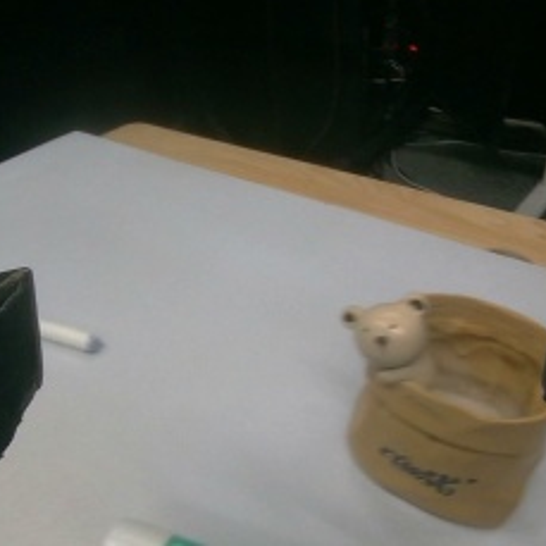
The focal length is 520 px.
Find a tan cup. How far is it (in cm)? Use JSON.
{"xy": [451, 456], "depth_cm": 20.3}
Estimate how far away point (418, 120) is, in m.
2.077
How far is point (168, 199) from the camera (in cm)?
51.5
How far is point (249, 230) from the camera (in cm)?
45.2
